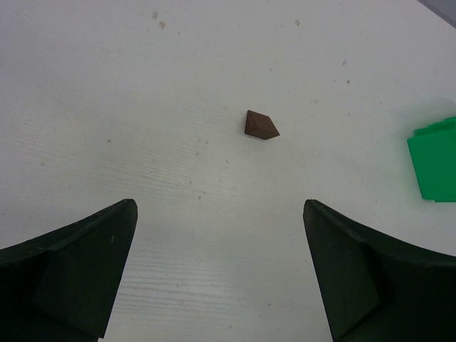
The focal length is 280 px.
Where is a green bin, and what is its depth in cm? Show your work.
Location: (434, 160)
Edges: (431, 124), (431, 200)
Apparent size = 200 - 124 = 76 px
Real size ≈ 11.8 cm
Depth = focal length × real size / apparent size = 280 × 11.8 / 76 = 43.5 cm
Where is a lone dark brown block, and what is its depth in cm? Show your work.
Location: (261, 125)
Edges: (246, 121), (278, 132)
Apparent size = √((278 - 246)² + (132 - 121)²) = 34 px
Real size ≈ 3.8 cm
Depth = focal length × real size / apparent size = 280 × 3.8 / 34 = 31.3 cm
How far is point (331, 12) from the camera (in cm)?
38.6
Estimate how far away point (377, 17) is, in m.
0.43
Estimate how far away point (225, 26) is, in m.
0.31
